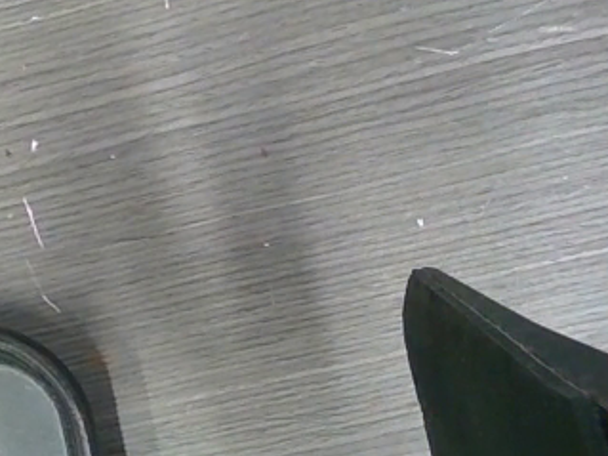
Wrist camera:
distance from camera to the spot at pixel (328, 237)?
236 mm
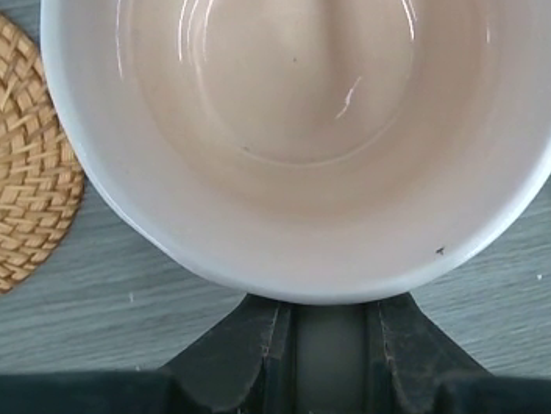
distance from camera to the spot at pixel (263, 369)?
82 mm
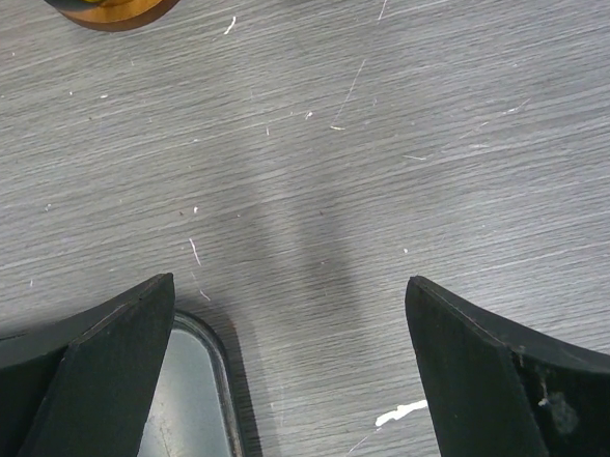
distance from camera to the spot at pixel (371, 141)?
236 mm
